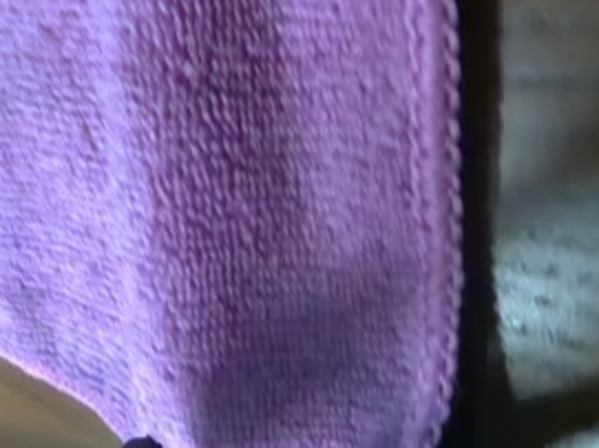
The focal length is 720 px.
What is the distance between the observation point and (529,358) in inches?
3.19

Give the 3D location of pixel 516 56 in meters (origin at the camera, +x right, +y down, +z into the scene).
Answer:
(0.021, -0.016, 0.070)

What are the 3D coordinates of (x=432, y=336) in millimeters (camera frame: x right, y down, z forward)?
(16, 13, 86)

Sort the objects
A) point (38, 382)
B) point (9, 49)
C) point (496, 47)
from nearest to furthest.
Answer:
1. point (496, 47)
2. point (9, 49)
3. point (38, 382)

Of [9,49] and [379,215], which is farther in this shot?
[9,49]

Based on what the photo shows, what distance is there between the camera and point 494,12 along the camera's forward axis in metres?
0.07

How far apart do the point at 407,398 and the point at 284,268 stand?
0.02m

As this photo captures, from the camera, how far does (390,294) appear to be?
8.8cm

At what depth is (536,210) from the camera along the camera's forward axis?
7.5 centimetres

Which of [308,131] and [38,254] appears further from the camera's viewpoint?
[38,254]

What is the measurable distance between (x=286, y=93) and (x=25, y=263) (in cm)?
7.5

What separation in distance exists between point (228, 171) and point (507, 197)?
0.117ft

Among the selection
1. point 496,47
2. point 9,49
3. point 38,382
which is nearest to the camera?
point 496,47

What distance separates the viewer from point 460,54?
0.243 feet

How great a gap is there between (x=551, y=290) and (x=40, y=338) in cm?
10.3

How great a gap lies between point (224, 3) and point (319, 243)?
32 mm

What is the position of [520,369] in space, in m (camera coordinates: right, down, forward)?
(0.025, 0.017, 0.082)

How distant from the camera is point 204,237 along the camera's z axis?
0.10 meters

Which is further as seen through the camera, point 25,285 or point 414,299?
point 25,285

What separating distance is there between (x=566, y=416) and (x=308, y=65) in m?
0.05

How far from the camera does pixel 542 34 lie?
6.8cm

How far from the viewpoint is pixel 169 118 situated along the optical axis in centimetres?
9.5

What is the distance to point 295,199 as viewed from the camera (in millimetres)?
91
